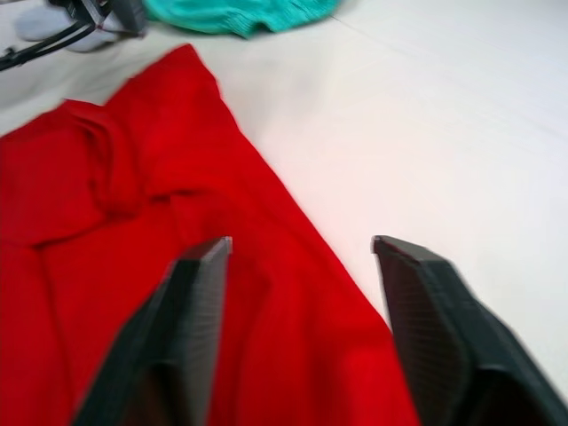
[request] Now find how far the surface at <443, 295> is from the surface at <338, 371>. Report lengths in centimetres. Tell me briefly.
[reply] 10.1 centimetres or so.
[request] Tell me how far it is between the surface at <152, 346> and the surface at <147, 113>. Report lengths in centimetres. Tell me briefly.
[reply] Just about 25.3 centimetres.
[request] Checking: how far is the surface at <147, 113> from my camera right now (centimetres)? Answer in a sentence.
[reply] It's about 27.5 centimetres away.
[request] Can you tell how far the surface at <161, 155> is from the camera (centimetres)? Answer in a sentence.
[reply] It's about 25.2 centimetres away.
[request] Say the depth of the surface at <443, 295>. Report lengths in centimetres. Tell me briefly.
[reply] Roughly 6.5 centimetres.
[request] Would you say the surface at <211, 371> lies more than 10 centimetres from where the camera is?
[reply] No.
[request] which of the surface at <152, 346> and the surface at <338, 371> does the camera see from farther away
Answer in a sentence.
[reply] I'd go with the surface at <338, 371>.
